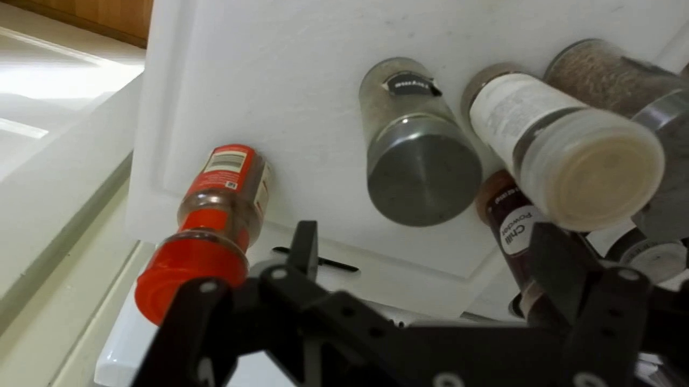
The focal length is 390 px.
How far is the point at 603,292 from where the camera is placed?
99mm

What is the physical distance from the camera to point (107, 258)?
16.60 inches

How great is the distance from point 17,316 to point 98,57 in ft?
2.849

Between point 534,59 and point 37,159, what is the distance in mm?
534

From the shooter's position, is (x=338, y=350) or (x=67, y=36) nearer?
(x=338, y=350)

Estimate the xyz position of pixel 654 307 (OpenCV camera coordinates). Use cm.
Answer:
(8.5, 3.1, 10.9)

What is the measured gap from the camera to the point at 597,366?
2.84 inches

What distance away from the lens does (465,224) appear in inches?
11.51

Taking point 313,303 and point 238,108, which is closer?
point 313,303

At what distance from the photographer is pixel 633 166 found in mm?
141

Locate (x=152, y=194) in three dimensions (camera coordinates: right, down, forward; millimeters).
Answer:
(-132, -1, 270)

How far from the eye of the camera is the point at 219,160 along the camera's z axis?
22.7 centimetres

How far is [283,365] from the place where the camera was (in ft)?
0.363

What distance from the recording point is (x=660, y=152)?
0.140 m

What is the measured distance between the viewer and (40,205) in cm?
41.9

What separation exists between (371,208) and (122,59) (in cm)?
103.3

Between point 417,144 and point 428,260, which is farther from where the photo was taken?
point 428,260

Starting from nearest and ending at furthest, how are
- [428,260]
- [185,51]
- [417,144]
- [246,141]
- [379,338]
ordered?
[379,338] < [417,144] < [185,51] < [246,141] < [428,260]

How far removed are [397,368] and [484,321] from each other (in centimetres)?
33.7

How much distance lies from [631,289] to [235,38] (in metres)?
0.204

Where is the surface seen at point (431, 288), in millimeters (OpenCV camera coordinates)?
(72, 79, 333)

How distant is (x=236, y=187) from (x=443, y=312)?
9.09 inches

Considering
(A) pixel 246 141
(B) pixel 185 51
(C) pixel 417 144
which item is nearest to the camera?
(C) pixel 417 144
